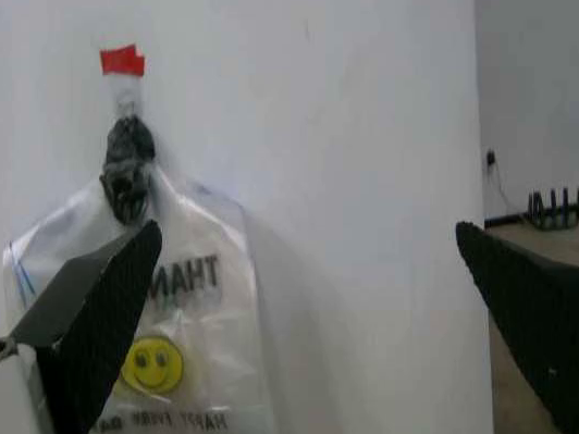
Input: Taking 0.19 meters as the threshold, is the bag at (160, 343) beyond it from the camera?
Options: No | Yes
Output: Yes
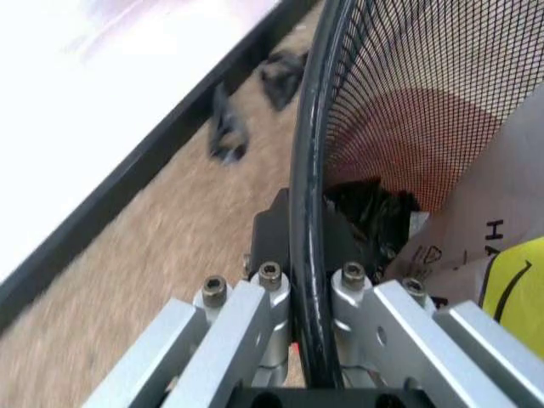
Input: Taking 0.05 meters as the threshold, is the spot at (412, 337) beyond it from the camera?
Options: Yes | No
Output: Yes
